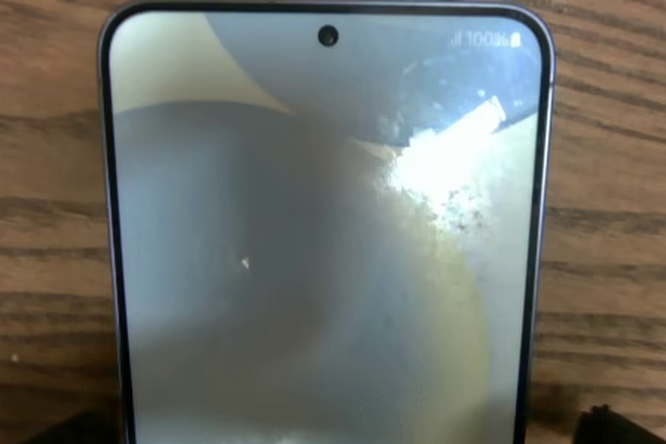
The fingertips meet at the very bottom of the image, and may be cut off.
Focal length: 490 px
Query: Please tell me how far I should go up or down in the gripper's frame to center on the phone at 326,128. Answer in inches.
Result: Go 2.3 inches up.
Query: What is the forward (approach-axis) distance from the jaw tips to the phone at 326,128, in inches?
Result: Looks like 0.5 inches.
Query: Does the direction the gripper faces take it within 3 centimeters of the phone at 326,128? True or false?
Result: false
